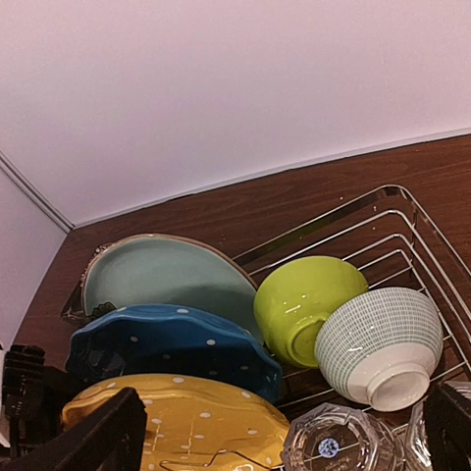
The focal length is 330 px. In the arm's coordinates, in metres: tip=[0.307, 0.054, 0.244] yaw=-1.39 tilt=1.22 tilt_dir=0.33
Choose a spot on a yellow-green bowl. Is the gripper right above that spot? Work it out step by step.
Yellow-green bowl: at (296, 298)
Going straight down, the gripper lands at: (363, 449)
Offset right in the image ≈ -0.038 m
Offset up in the image ≈ 0.124 m
Image right, in the arm's axes = (cos(yaw), sin(yaw)) = (cos(-1.39), sin(-1.39)) = (0.180, -0.984)
Image up, in the arm's axes = (-sin(yaw), cos(yaw)) = (0.984, 0.180)
Move = offset right * image right + offset up * image up = -0.038 * (0.180, -0.984) + 0.124 * (0.984, 0.180) = (0.115, 0.060) m
Goal = tip + move = (0.307, 0.054) + (0.115, 0.060) = (0.422, 0.114) m
Distance to move = sqrt(0.115^2 + 0.060^2) = 0.130 m
Lined up (within 0.02 m)? 0.130 >= 0.02, so no
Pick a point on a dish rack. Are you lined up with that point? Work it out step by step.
Dish rack: at (381, 231)
Going straight down, the gripper lands at: (363, 449)
Offset right in the image ≈ 0.041 m
Offset up in the image ≈ 0.269 m
Image right, in the arm's axes = (cos(yaw), sin(yaw)) = (cos(-1.39), sin(-1.39)) = (0.180, -0.984)
Image up, in the arm's axes = (-sin(yaw), cos(yaw)) = (0.984, 0.180)
Move = offset right * image right + offset up * image up = 0.041 * (0.180, -0.984) + 0.269 * (0.984, 0.180) = (0.272, 0.008) m
Goal = tip + move = (0.307, 0.054) + (0.272, 0.008) = (0.579, 0.062) m
Distance to move = sqrt(0.272^2 + 0.008^2) = 0.272 m
Lined up (within 0.02 m)? 0.272 >= 0.02, so no
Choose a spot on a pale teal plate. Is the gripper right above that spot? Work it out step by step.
Pale teal plate: at (145, 269)
Going straight down, the gripper lands at: (363, 449)
Offset right in the image ≈ -0.168 m
Offset up in the image ≈ 0.158 m
Image right, in the arm's axes = (cos(yaw), sin(yaw)) = (cos(-1.39), sin(-1.39)) = (0.180, -0.984)
Image up, in the arm's axes = (-sin(yaw), cos(yaw)) = (0.984, 0.180)
Move = offset right * image right + offset up * image up = -0.168 * (0.180, -0.984) + 0.158 * (0.984, 0.180) = (0.125, 0.194) m
Goal = tip + move = (0.307, 0.054) + (0.125, 0.194) = (0.432, 0.248) m
Distance to move = sqrt(0.125^2 + 0.194^2) = 0.231 m
Lined up (within 0.02 m)? 0.231 >= 0.02, so no
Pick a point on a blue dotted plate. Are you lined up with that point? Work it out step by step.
Blue dotted plate: at (145, 338)
Going straight down, the gripper lands at: (363, 449)
Offset right in the image ≈ -0.151 m
Offset up in the image ≈ 0.086 m
Image right, in the arm's axes = (cos(yaw), sin(yaw)) = (cos(-1.39), sin(-1.39)) = (0.180, -0.984)
Image up, in the arm's axes = (-sin(yaw), cos(yaw)) = (0.984, 0.180)
Move = offset right * image right + offset up * image up = -0.151 * (0.180, -0.984) + 0.086 * (0.984, 0.180) = (0.057, 0.164) m
Goal = tip + move = (0.307, 0.054) + (0.057, 0.164) = (0.364, 0.218) m
Distance to move = sqrt(0.057^2 + 0.164^2) = 0.174 m
Lined up (within 0.02 m)? 0.174 >= 0.02, so no
